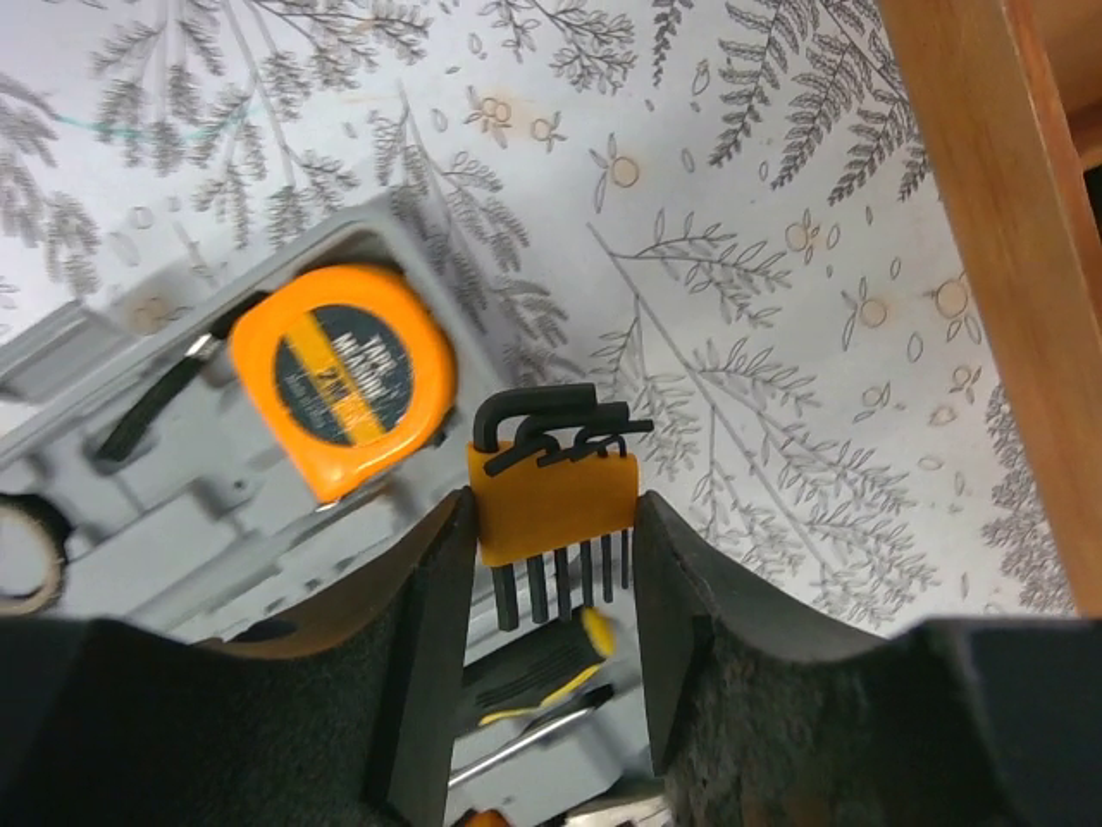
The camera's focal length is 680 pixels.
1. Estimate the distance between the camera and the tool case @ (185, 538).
21.1 centimeters
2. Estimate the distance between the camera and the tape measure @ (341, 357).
18.8 centimeters
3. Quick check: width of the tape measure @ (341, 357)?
5.7 centimeters
